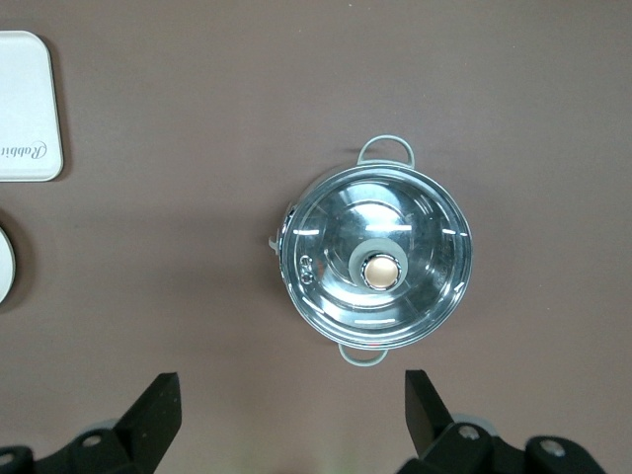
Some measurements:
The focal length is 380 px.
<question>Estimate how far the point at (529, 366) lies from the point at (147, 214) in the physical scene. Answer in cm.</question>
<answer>68.7 cm.</answer>
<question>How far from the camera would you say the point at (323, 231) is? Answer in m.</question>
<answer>0.569 m.</answer>
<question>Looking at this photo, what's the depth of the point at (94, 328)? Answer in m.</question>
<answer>0.654 m.</answer>
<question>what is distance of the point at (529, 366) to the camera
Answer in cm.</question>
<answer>64.4 cm.</answer>
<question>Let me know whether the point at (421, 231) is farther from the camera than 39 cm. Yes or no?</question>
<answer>Yes.</answer>
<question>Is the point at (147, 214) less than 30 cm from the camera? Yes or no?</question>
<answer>No.</answer>
